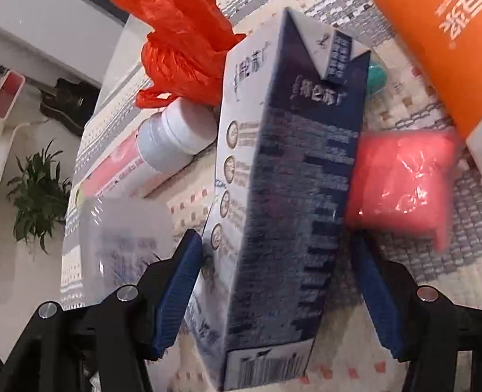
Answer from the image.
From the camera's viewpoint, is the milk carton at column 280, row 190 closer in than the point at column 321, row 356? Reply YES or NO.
YES
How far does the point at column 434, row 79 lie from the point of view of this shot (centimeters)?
8.7 centimeters
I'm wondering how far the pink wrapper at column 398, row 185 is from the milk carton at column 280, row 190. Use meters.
0.042 meters
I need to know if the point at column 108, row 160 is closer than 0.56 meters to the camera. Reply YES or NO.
YES
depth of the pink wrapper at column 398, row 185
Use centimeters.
9.1 centimeters
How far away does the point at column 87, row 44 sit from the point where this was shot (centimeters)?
159.3 centimeters
